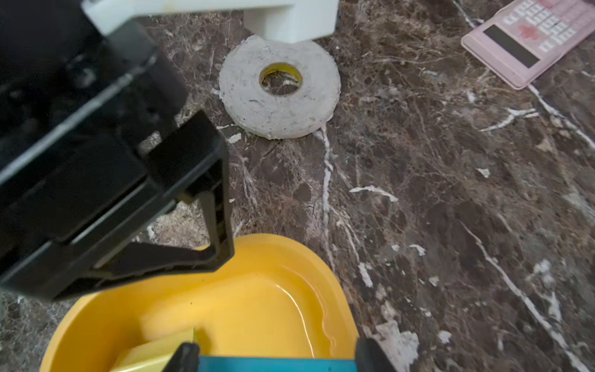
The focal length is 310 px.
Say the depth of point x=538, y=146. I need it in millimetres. ~319 millimetres
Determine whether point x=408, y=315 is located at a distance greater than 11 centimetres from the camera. Yep
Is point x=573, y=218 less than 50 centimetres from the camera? Yep
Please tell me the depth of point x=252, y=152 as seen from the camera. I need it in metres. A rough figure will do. ~0.28 metres
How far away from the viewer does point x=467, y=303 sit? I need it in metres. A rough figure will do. ~0.25 metres
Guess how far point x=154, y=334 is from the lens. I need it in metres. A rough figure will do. ~0.21 metres
